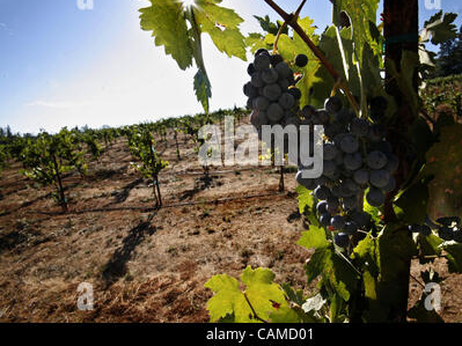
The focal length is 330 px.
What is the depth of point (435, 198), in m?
0.398
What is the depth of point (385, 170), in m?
0.376
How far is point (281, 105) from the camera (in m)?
0.384
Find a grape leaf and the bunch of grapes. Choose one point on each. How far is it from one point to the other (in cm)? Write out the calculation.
Grape leaf: pixel (461, 173), depth ≈ 38.9 cm
Bunch of grapes: pixel (349, 168), depth ≈ 37.5 cm
Difference across the image ≈ 13.6 cm
Depth difference = 38.9 - 37.5 = 1.4 cm
Total distance = sqrt(difference across the image^2 + depth difference^2) = sqrt(13.6^2 + 1.4^2) = 13.7 cm
